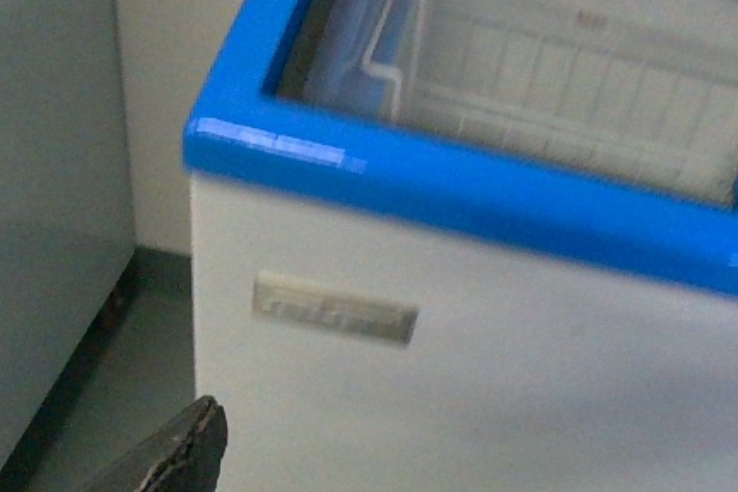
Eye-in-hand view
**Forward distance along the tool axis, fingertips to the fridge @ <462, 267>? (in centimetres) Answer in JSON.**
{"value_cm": 16.6}

